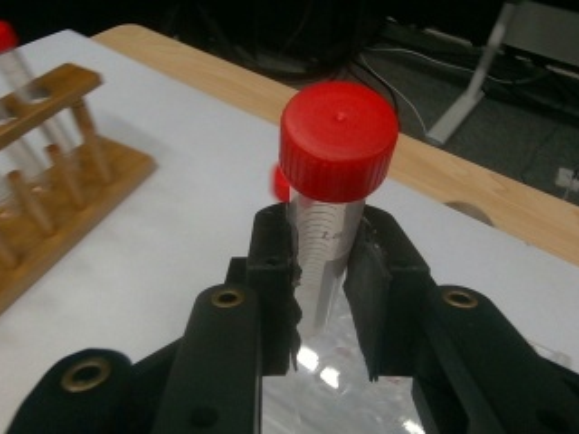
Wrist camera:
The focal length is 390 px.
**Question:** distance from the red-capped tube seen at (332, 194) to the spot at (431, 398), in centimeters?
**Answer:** Straight line: 4.4 cm.

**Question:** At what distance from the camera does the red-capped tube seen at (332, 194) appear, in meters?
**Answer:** Its depth is about 0.057 m.

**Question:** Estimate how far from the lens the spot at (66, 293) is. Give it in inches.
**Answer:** Somewhere near 10.5 in.

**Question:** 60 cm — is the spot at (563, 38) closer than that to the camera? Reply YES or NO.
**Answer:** NO

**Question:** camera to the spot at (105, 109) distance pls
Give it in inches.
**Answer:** Estimated at 16.0 in.

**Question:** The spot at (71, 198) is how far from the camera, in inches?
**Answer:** 11.2 in.

